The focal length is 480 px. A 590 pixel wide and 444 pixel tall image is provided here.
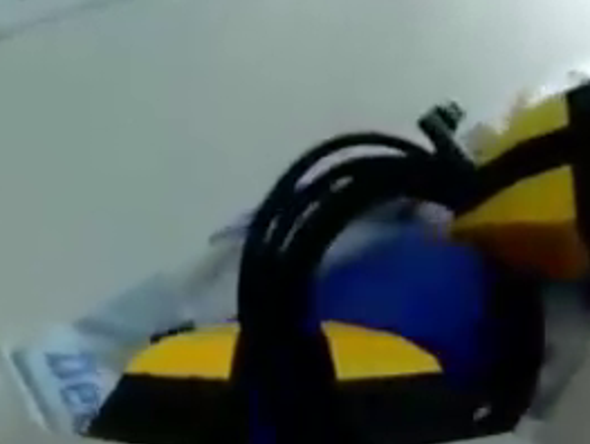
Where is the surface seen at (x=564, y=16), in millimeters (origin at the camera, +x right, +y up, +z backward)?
(208, 145, -295)

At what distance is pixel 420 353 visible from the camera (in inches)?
3.79

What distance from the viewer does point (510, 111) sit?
23.6 centimetres

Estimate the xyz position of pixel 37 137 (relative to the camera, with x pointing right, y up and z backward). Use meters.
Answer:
(-0.122, 0.035, -0.199)

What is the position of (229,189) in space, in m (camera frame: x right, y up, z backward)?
(-0.027, 0.013, -0.197)

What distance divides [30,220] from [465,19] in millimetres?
277

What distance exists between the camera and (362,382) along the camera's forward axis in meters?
0.086

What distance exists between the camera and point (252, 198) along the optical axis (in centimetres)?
19.6

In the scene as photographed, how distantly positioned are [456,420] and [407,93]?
193 millimetres

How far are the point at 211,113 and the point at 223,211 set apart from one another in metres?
0.054

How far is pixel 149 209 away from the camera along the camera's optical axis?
18.8cm

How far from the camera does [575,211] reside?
4.29 inches

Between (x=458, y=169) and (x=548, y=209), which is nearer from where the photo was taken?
(x=548, y=209)

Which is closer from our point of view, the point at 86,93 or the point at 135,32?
the point at 86,93

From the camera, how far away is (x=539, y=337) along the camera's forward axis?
141 millimetres

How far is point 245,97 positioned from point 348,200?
0.338 ft

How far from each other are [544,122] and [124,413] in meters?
0.145

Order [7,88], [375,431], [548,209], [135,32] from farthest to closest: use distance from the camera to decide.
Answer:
[135,32] > [7,88] > [548,209] > [375,431]

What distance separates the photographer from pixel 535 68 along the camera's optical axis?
25.8 cm

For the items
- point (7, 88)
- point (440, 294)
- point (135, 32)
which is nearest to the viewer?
point (440, 294)

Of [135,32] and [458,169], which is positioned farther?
[135,32]

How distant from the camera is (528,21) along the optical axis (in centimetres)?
28.5

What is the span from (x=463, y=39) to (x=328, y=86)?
102 millimetres
